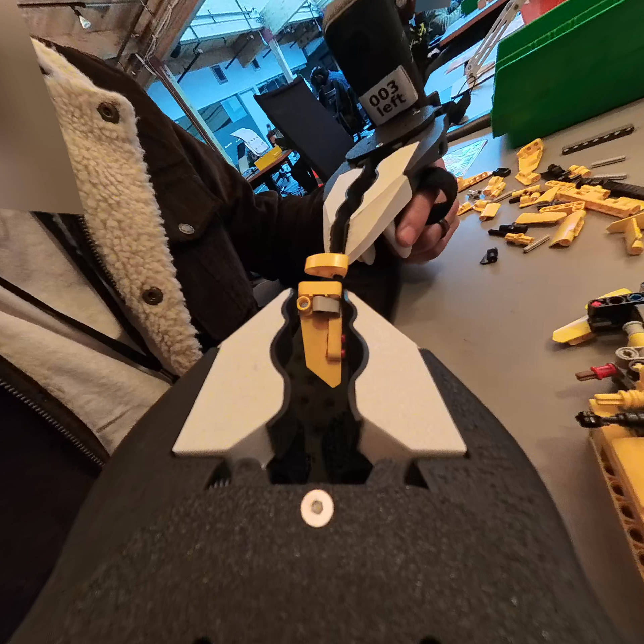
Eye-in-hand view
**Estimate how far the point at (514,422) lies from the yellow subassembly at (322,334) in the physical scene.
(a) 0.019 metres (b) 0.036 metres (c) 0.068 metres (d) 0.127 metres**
d

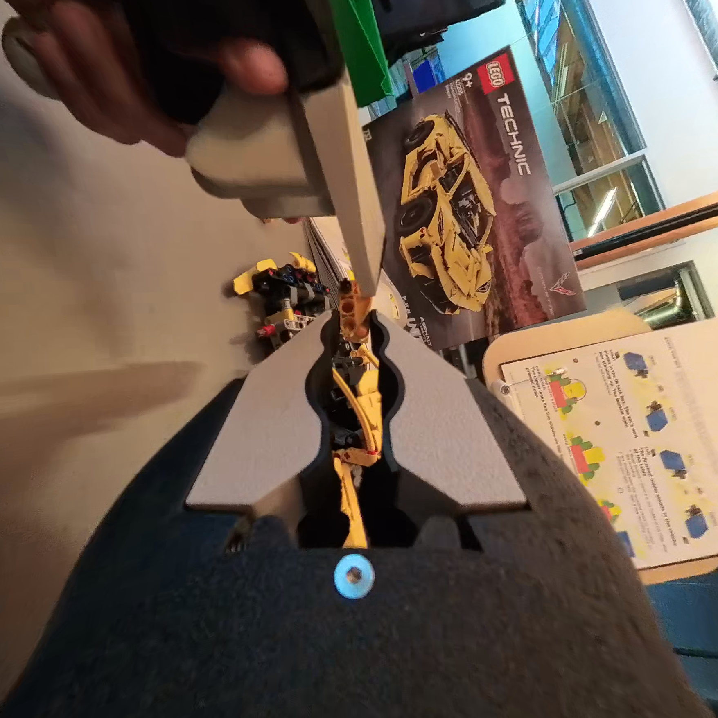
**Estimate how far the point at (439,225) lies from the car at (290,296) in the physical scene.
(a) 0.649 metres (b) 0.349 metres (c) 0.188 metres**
b

